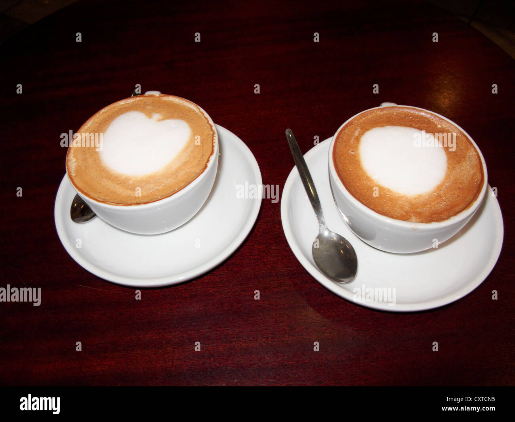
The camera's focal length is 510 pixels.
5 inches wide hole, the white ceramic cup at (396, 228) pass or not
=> yes
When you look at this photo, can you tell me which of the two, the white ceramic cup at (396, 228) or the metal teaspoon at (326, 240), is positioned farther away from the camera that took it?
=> the metal teaspoon
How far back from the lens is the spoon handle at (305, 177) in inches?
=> 15.0 inches
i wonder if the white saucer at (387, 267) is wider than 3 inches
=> yes
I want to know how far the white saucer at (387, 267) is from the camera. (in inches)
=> 14.3 inches
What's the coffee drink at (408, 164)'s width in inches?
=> 4.1 inches
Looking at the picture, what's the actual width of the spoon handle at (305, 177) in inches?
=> 0.3 inches
